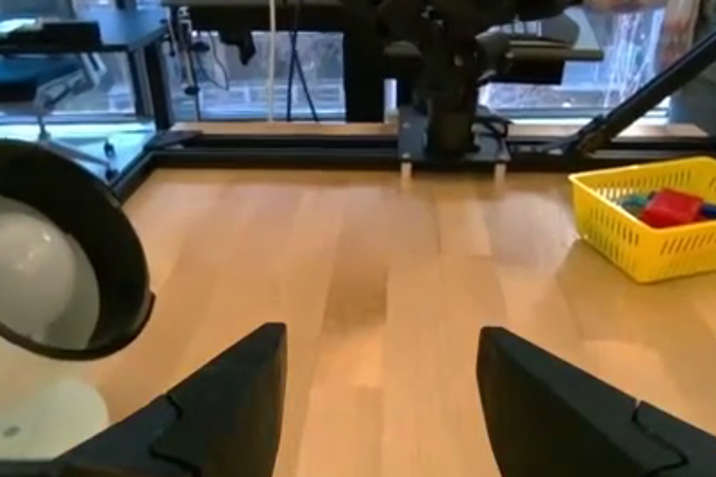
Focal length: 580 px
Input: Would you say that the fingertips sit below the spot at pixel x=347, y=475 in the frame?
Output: No
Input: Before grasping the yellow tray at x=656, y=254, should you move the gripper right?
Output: Yes
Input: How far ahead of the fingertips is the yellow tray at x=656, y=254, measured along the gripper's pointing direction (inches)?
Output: 12.6 inches
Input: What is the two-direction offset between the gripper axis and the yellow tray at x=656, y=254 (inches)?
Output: Right 9.6 inches, down 3.9 inches
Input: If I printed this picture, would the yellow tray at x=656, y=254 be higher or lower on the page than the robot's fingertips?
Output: Higher
